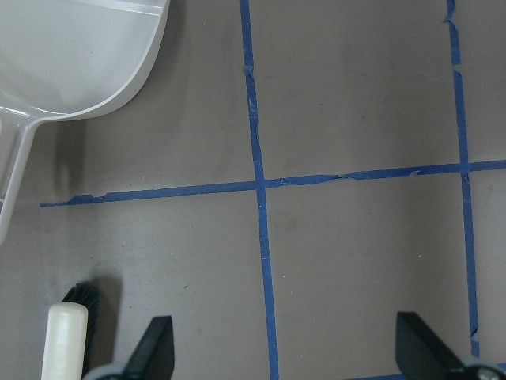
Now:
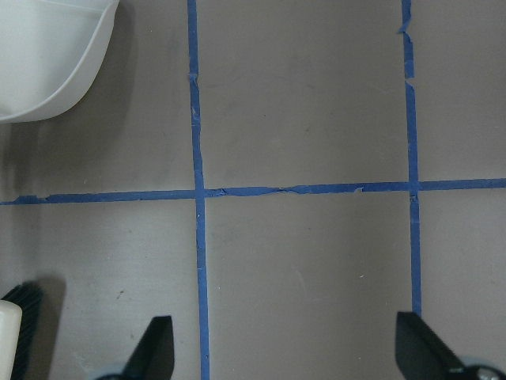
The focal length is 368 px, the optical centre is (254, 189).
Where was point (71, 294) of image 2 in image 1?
[133, 292]
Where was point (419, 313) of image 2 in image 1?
[475, 288]
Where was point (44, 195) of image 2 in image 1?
[100, 194]
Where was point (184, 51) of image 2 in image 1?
[238, 43]
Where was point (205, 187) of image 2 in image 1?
[266, 177]
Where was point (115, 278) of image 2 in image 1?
[178, 273]
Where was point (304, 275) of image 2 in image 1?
[366, 259]
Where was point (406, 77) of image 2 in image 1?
[454, 64]
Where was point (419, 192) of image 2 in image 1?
[470, 173]
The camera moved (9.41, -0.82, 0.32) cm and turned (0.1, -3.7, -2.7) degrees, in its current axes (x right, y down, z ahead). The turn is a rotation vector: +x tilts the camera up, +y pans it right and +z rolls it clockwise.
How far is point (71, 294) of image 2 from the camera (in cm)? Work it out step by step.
Same point in image 1: (133, 292)
Lens distortion: small
Without the rotation = (133, 292) rotated by (-0.1, 3.7, 2.7) degrees = (154, 286)
Disparity in x = 154 - 71 = 83 px
Pixels from centre = 154 - 254 = -100 px
Depth = (focal length × move right - pixels from centre × move ahead) / disparity = (368 × 9.41 - (-100) × 0.32) / 83 = (3462.88 - (-32)) / 83 = 3494.88 / 83 = 42.1 cm
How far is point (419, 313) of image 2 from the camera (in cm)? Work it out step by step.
Same point in image 1: (475, 288)
Lens distortion: small
Without the rotation = (475, 288) rotated by (-0.1, 3.7, 2.7) degrees = (504, 304)
Disparity in x = 504 - 419 = 85 px
Pixels from centre = 504 - 254 = 250 px
Depth = (focal length × move right - pixels from centre × move ahead) / disparity = (368 × 9.41 - 250 × 0.32) / 85 = (3462.88 - 80) / 85 = 3382.88 / 85 = 39.8 cm
